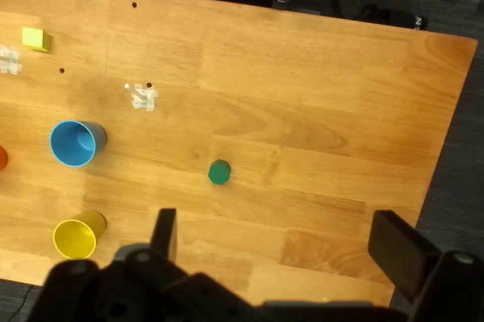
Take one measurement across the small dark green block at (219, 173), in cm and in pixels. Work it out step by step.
Physical size ≈ 4.5 cm
Endpoints: (217, 184), (222, 160)
Apparent size = √((222 − 217)² + (184 − 160)²) = 25 px
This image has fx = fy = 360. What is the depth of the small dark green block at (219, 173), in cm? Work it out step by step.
Depth = focal length × physical size ÷ apparent size = 360 × 4.5 ÷ 25 = 64.8 cm
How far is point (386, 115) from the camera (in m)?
0.628
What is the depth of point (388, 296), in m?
0.712
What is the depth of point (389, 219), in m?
0.145
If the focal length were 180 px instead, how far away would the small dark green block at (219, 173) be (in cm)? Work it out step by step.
Depth = focal length × physical size ÷ apparent size = 180 × 4.5 ÷ 25 = 32.4 cm
